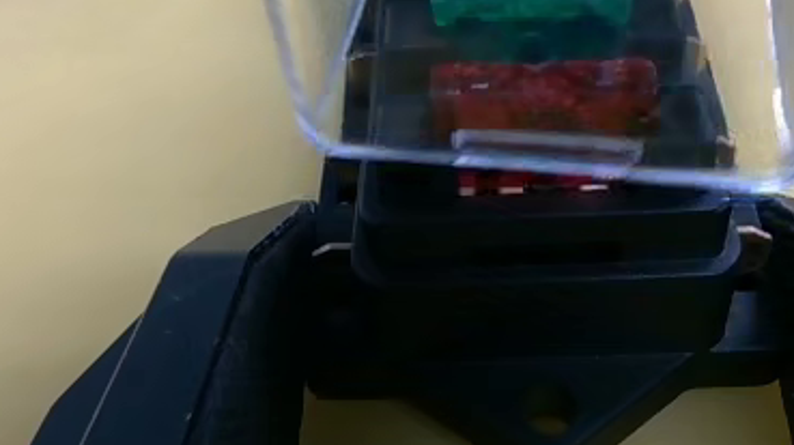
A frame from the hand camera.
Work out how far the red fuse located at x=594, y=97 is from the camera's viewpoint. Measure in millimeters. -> 80mm
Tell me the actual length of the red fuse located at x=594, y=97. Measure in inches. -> 0.8in
